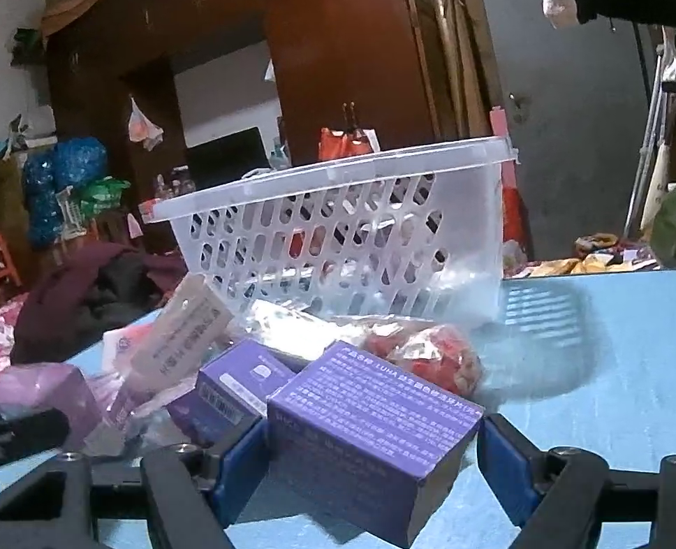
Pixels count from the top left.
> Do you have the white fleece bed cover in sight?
No.
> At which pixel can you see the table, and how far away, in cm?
(660, 394), 22.4 cm
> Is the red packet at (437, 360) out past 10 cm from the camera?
Yes.
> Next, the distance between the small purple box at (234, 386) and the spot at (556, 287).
29.3 cm.
